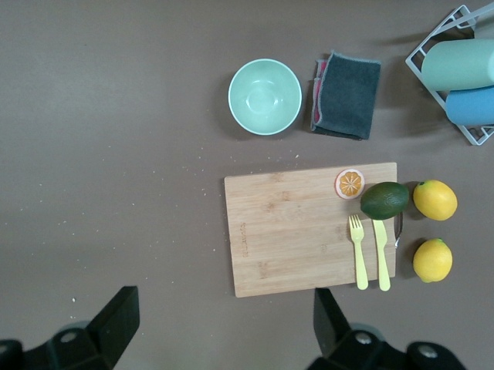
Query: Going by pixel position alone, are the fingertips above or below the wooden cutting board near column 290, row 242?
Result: below
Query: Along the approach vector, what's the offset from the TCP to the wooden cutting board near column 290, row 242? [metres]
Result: 0.398
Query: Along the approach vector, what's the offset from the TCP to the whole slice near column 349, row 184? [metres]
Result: 0.398
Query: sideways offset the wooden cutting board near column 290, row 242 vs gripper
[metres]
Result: 0.094 to the right
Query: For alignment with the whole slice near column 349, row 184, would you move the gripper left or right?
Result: right
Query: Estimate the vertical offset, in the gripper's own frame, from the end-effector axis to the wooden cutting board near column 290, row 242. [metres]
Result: 0.094 down
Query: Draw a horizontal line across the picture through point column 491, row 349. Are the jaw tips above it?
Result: yes
